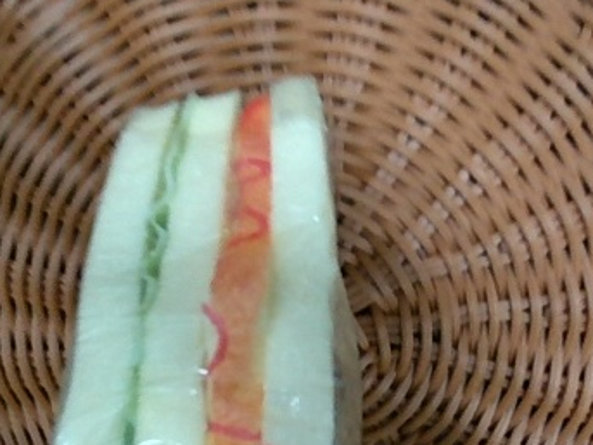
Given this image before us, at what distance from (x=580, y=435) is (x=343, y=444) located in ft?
0.337

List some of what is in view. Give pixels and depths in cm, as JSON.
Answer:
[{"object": "sandwich", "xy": [206, 437], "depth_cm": 10.5}]

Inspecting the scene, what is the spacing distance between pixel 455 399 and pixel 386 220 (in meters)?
0.053

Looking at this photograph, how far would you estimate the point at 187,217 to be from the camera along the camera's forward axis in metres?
0.135

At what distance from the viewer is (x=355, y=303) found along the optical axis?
17.9 cm

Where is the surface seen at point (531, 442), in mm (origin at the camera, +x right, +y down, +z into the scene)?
(65, 61, 180)

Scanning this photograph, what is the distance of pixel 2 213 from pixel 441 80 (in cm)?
12.3

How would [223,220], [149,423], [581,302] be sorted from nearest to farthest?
1. [149,423]
2. [223,220]
3. [581,302]

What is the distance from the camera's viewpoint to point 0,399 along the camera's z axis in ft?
0.642

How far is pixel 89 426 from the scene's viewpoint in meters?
0.113

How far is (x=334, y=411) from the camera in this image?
108 mm

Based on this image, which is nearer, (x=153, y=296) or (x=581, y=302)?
(x=153, y=296)

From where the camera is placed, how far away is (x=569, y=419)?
7.04 inches

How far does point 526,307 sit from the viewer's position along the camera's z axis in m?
0.176

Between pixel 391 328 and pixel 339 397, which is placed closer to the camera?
pixel 339 397

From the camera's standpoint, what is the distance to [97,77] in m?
0.179

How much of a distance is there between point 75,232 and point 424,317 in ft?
0.322

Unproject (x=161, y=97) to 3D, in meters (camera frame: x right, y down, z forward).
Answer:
(-0.035, -0.032, 0.177)
